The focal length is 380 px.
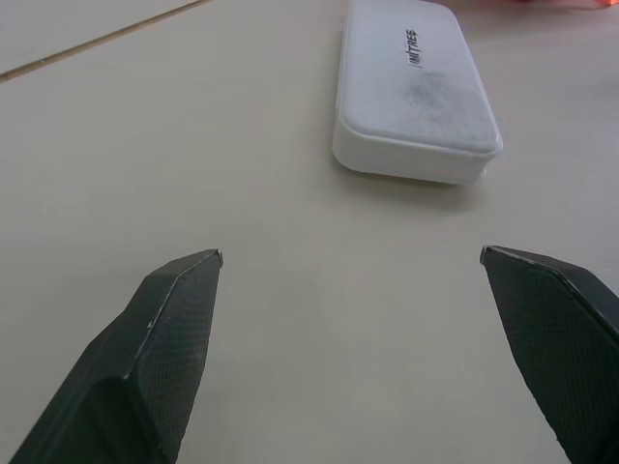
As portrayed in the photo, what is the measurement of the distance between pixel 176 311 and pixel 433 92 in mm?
161

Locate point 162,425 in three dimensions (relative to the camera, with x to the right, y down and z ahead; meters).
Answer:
(-0.024, 0.032, 0.063)

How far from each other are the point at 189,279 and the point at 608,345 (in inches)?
2.95

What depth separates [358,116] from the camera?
16.4cm

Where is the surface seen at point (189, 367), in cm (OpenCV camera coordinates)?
(-2.4, 2.7, 7.5)

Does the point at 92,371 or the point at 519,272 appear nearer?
the point at 92,371

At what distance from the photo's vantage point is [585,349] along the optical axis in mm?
64

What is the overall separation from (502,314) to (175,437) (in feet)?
0.255

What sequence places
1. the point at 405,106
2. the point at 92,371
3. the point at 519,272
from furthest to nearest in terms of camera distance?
the point at 405,106 → the point at 519,272 → the point at 92,371

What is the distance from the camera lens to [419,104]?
0.174 meters

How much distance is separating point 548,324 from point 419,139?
105 millimetres

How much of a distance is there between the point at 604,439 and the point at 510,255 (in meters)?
0.040

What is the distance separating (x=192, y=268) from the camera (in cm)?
8.1

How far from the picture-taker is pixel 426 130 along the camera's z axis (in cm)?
16.4

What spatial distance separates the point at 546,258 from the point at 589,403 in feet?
0.100

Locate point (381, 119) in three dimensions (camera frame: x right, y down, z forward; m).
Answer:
(0.031, -0.049, 0.165)

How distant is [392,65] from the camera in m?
0.191

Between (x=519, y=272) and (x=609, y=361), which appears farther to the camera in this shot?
(x=519, y=272)

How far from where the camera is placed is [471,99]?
182 mm

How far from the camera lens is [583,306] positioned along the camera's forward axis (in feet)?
0.212

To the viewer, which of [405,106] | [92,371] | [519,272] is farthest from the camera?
[405,106]

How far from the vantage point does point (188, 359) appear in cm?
7.5
